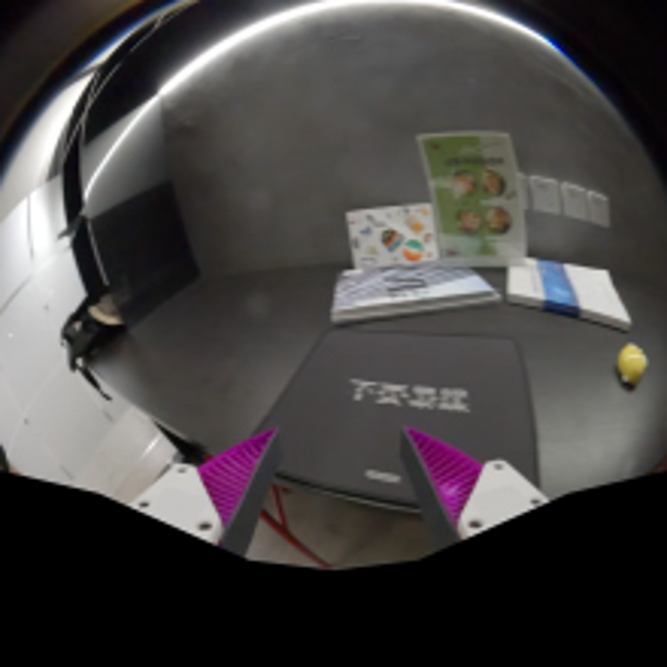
Operator: Camera distance of the flat dark grey rectangular mat near (413, 401)? [meters] Number only.
Robot: 0.275
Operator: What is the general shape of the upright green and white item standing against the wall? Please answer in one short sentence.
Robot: It is rectangular.
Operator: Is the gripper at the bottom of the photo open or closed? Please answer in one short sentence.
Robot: The gripper is open.
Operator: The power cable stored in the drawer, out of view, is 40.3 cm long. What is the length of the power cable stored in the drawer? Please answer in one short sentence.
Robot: The power cable is 40.3 cm long.
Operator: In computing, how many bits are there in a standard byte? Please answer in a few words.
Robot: Eight bits
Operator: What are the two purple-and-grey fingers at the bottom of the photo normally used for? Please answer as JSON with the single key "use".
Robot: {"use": "gripping and holding objects"}
Operator: How much distance separates the camera from the white printed card near (392, 234)? [meters] Number only.
Robot: 0.606
